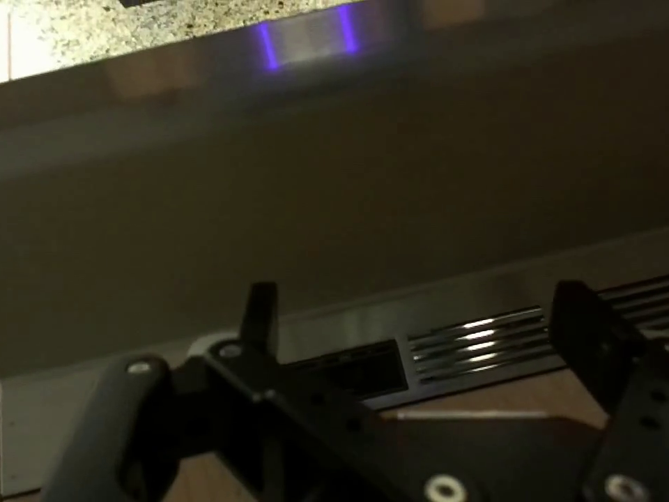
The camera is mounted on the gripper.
Q: Check which of the spot at pixel 287,285 and the spot at pixel 366,95 is farther from the camera. Tell me briefly.
A: It would be the spot at pixel 287,285.
Q: Is the panel at 371,370 less than 56 cm from the camera?
A: yes
Q: Let me know the depth of the spot at pixel 656,195. Roughly is fine. Tell me briefly.
A: Maybe 31 cm.
